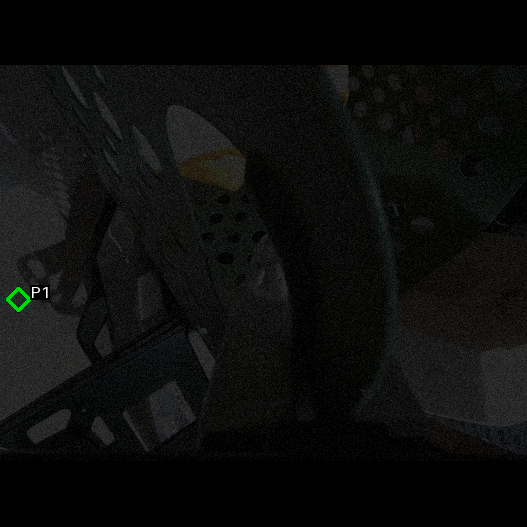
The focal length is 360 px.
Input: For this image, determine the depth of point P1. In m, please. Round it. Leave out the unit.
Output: 0.68
